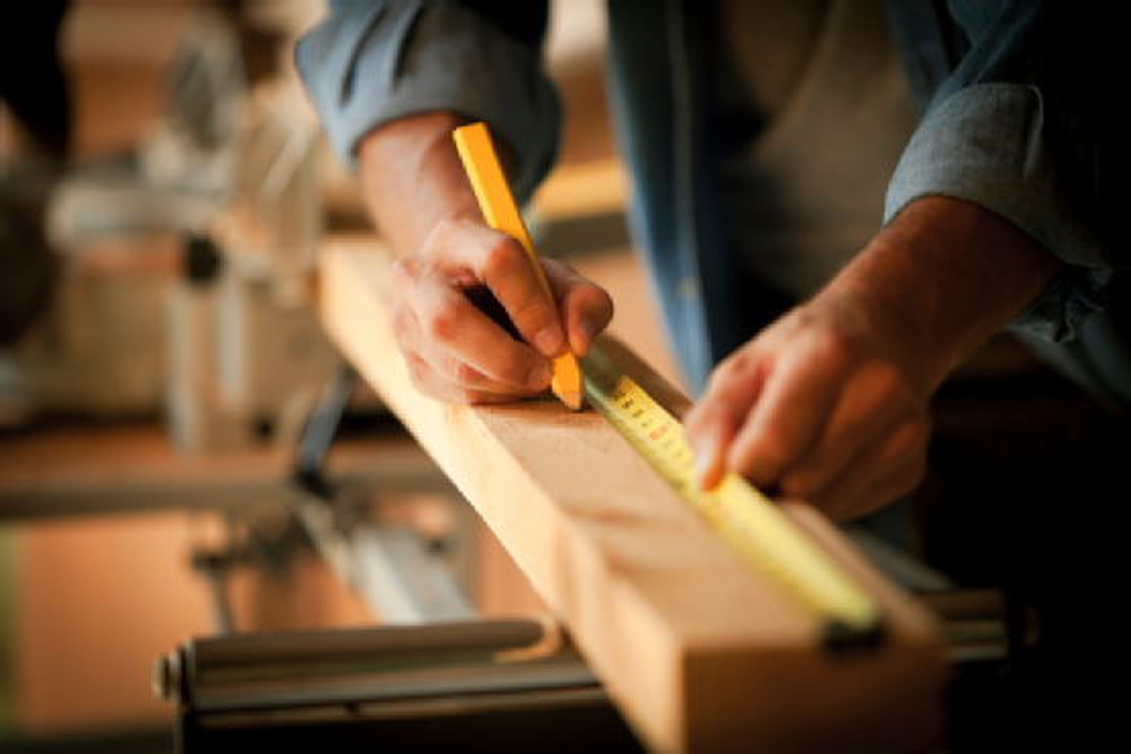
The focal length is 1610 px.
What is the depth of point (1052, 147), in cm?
70.7
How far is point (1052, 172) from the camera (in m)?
0.698
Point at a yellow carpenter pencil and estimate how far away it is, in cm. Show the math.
Position in the image: (516, 229)
Edge pixels: (467, 127), (579, 408)
Size in the image = √((579 - 467)² + (408 - 127)²) = 302 px
Physical size ≈ 14.5 cm
Depth = focal length · physical size / size in the image = 1610 · 14.5 / 302 = 77.3 cm
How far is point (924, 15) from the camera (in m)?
0.904
